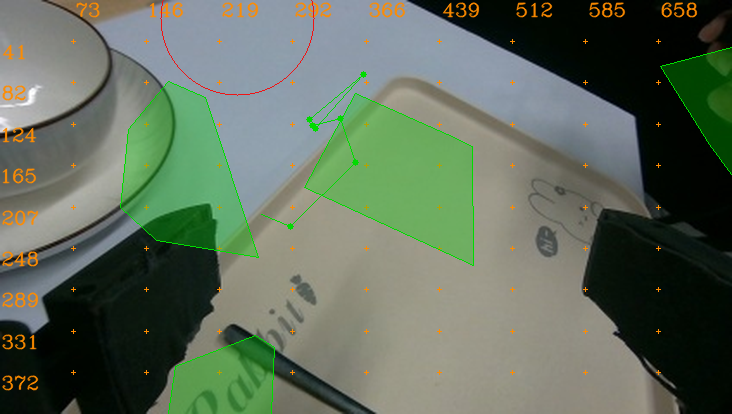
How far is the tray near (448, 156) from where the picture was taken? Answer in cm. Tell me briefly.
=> It's roughly 32.3 cm from the lens.
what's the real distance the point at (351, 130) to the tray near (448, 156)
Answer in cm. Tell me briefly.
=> Looks like 8.7 cm.
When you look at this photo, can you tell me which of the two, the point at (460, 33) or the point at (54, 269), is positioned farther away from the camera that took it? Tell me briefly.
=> The point at (460, 33) is the more distant one.
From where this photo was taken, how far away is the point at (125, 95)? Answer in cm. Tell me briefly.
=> The depth is 23.8 cm.
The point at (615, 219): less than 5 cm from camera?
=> No.
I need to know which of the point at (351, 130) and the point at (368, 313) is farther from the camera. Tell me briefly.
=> The point at (351, 130) is the farther one.
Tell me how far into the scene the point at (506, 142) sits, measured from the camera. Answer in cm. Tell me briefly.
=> Roughly 36.2 cm.
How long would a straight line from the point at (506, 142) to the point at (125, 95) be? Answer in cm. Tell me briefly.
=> Straight line: 31.6 cm.
